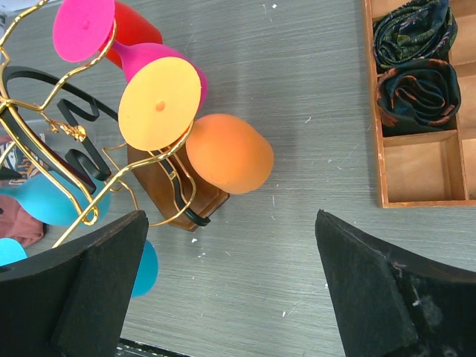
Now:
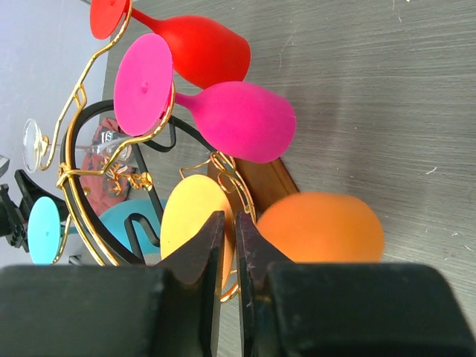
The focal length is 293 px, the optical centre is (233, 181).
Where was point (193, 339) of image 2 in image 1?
on the gripper
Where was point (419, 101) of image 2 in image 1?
[292, 73]
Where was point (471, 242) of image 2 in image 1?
[340, 164]
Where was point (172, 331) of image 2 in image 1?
on the gripper
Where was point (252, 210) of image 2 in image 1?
[176, 175]
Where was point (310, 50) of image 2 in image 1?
[209, 44]
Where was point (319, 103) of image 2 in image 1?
[221, 84]
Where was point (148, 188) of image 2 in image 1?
[81, 140]
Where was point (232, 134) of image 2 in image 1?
hidden
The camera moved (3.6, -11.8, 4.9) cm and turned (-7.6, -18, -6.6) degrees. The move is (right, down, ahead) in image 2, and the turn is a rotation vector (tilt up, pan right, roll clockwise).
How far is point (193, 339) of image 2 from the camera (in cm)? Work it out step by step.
In image 1: it moves with the camera, so can't triangulate
Depth: about 6.4 cm
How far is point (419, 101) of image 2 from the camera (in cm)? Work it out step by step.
In image 1: (292, 73)
Lens distortion: small
With the camera's turn undone = (292, 73) rotated by (7.6, 18, 6.6) degrees = (424, 22)
Disparity in y = 22 - 101 = -79 px
Pixels from centre = 22 - 181 = -159 px
Depth = (focal length * move down - pixels from centre * move ahead) / disparity = (293 * (-11.8) - (-159) * 4.9) / (-79) = (-3457.4 - (-779.1)) / (-79) = -2678.3 / (-79) = 33.9 cm
